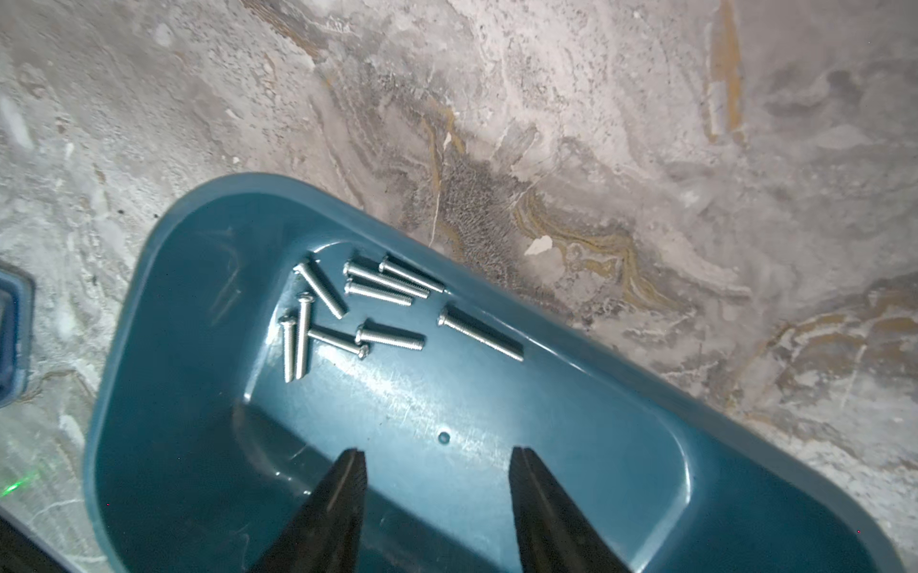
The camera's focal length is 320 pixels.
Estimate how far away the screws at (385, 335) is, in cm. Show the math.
Physical span ≈ 3.4 cm
Edge pixels: (355, 332), (423, 340)
Span in pixels = √((423 - 355)² + (340 - 332)²) = 68 px
Depth = focal length · physical span / span in pixels = 320 · 3.4 / 68 = 16.0 cm
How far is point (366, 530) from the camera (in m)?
0.175
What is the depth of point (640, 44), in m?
0.132
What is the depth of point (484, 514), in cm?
16.6
